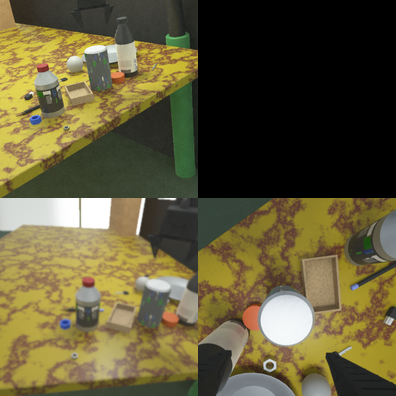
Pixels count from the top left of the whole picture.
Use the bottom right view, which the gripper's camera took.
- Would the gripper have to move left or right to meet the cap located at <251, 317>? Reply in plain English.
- Left.
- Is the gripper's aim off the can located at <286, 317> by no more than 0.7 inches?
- yes
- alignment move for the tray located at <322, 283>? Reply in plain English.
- I'd say 3 inches to the right and 0 inches up.
